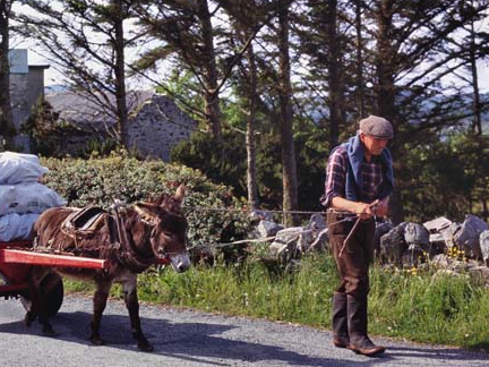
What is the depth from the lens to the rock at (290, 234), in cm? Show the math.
Edge pixels: (275, 238), (302, 232)
True span across the view ≈ 35.0 cm
Span in pixels = √((302 − 275)² + (238 − 232)²) = 28 px
Focal length ≈ 750 px
Depth = focal length × true span ÷ span in pixels = 750 × 35.0 ÷ 28 = 937.5 cm
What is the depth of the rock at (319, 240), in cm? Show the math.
Edge pixels: (327, 228), (311, 251)
True span across the view ≈ 33.3 cm
Span in pixels = √((327 − 311)² + (251 − 228)²) = 28 px
Depth = focal length × true span ÷ span in pixels = 750 × 33.3 ÷ 28 = 892.0 cm
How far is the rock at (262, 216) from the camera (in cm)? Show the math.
Edge pixels: (249, 215), (274, 216)
True span across the view ≈ 32.8 cm
Span in pixels = √((274 − 249)² + (216 − 215)²) = 25 px
Depth = focal length × true span ÷ span in pixels = 750 × 32.8 ÷ 25 = 984.0 cm
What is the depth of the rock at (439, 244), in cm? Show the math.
Edge pixels: (436, 233), (436, 254)
True span across the view ≈ 26.1 cm
Span in pixels = 254 − 233 = 21 px
Depth = focal length × true span ÷ span in pixels = 750 × 26.1 ÷ 21 = 932.1 cm
